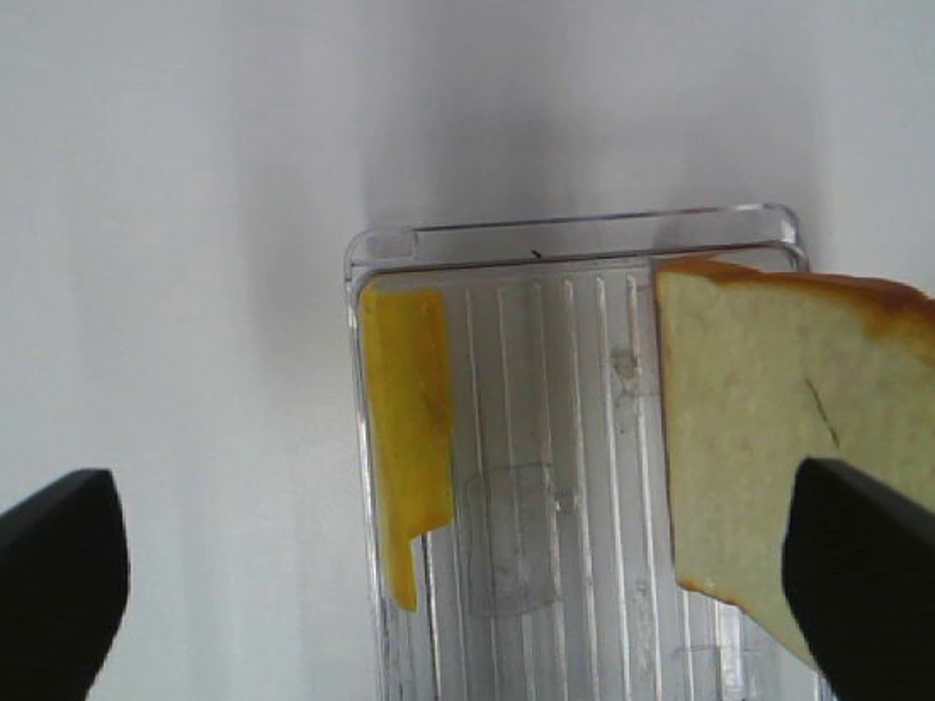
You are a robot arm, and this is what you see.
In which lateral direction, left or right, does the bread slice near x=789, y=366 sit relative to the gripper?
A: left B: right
B
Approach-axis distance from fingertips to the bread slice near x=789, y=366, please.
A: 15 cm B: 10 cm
B
